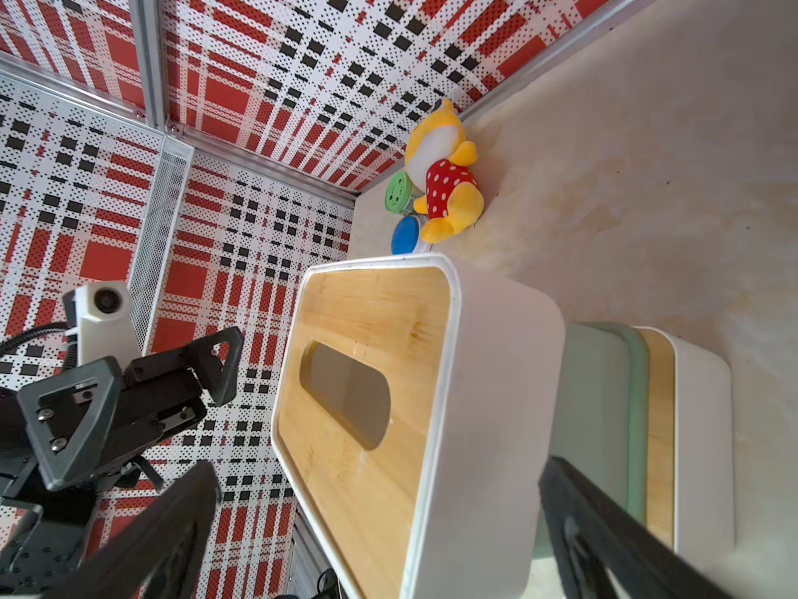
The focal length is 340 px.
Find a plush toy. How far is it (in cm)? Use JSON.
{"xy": [439, 152], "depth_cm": 46.9}
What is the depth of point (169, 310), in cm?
71.6
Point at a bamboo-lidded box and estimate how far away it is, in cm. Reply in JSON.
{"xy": [413, 417], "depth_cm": 11.8}
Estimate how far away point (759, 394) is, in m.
0.216
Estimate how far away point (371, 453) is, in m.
0.135
